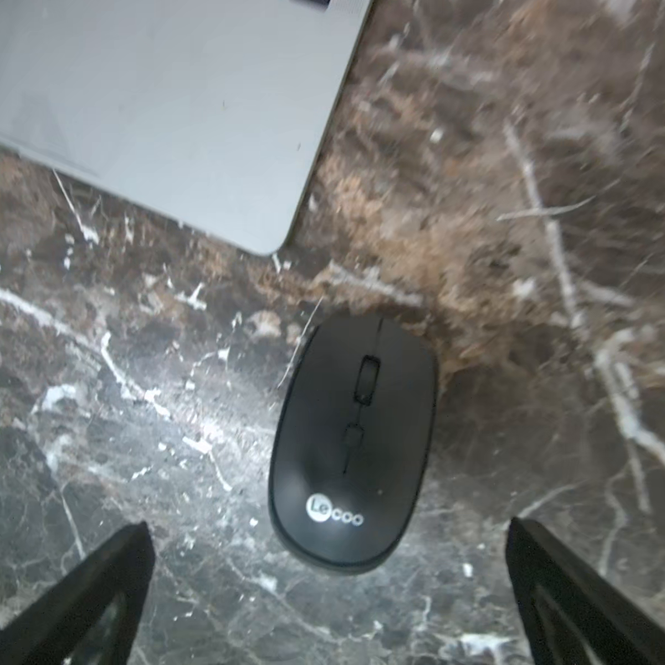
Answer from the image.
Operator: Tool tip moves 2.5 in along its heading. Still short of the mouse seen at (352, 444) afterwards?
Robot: No.
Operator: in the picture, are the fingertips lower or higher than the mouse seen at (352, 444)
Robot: Lower.
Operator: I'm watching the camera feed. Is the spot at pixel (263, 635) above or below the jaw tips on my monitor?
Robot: Below.
